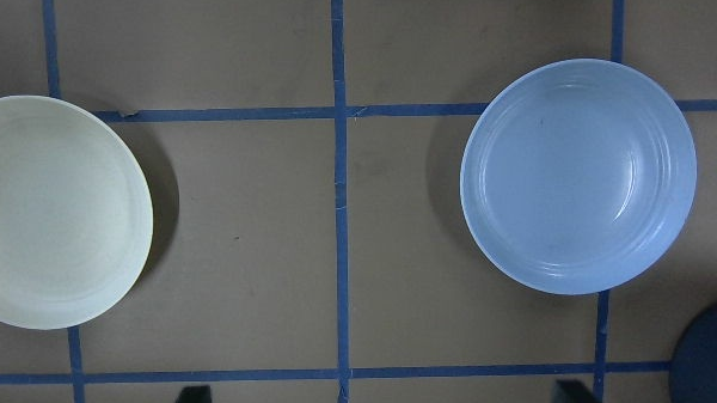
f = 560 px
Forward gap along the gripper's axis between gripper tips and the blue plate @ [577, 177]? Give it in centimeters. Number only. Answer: 33.6
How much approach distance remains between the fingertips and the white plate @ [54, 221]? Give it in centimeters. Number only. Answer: 33.3
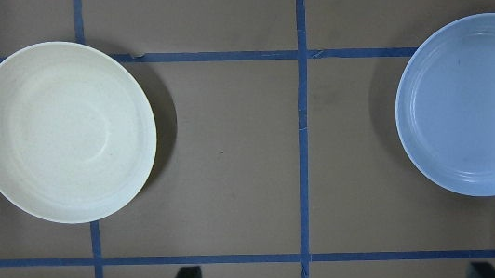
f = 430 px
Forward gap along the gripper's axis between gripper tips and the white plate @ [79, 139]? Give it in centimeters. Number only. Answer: 33.3
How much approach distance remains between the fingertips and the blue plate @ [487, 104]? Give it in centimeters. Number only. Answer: 33.6
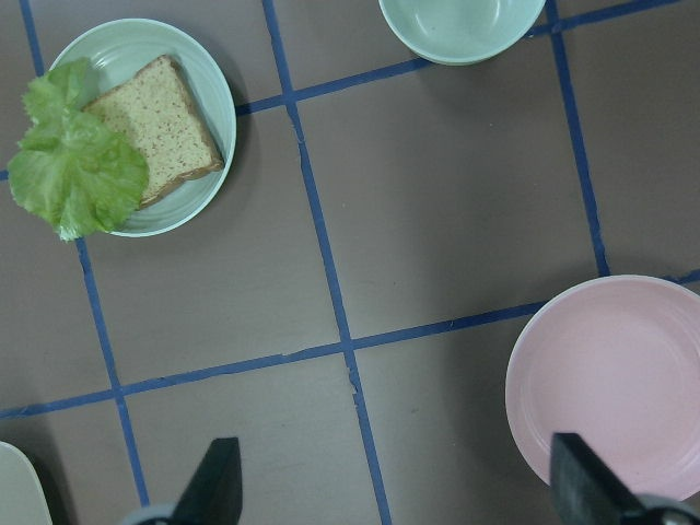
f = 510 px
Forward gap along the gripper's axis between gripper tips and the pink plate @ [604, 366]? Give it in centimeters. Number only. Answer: 28.9
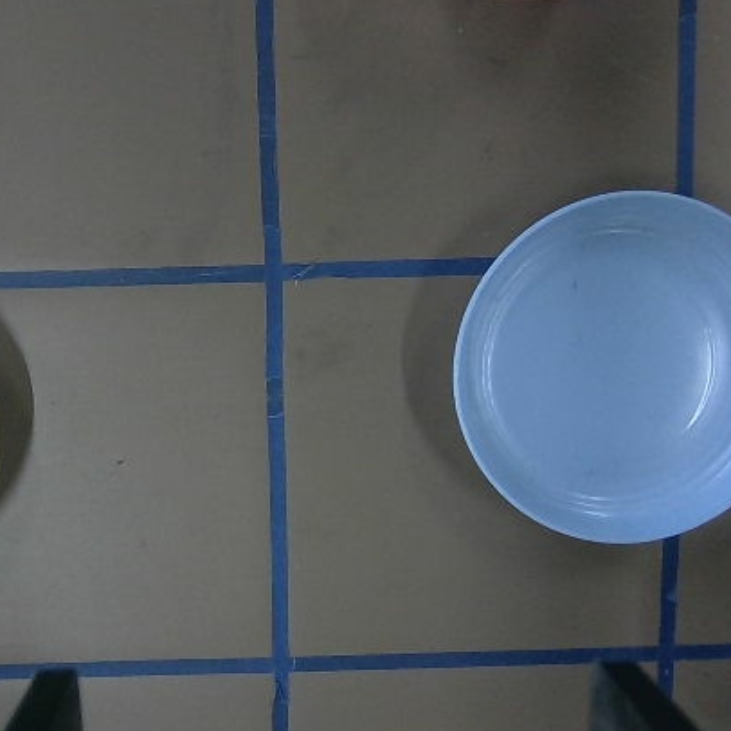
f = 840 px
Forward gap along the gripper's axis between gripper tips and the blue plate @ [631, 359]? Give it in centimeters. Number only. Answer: 33.8
